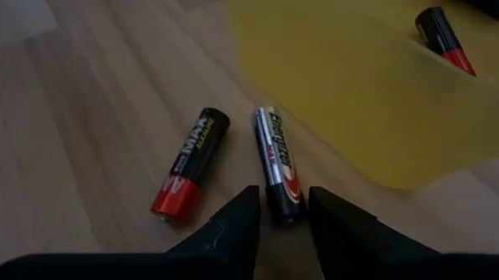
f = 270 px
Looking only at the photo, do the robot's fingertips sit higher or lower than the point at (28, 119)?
The robot's fingertips are lower in the photo.

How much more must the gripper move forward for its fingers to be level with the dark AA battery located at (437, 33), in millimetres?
About 61 millimetres.

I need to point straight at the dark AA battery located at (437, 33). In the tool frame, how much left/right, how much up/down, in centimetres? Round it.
The gripper should go 9 centimetres to the right and 6 centimetres up.

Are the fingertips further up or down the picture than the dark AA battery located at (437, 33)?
In the picture, the fingertips appear further down.

